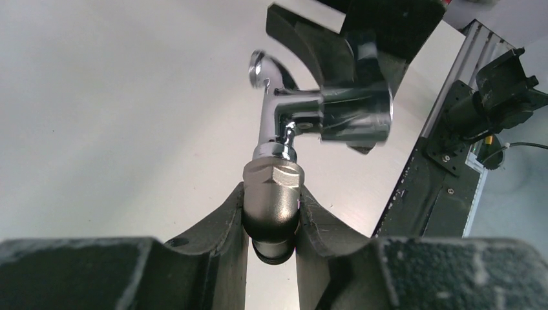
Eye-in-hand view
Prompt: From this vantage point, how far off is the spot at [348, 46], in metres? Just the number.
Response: 0.173

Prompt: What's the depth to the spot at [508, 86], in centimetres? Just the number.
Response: 37.0

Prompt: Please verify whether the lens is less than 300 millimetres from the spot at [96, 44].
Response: nope

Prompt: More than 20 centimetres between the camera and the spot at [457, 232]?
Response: yep

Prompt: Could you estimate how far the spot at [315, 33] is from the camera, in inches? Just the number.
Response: 7.0

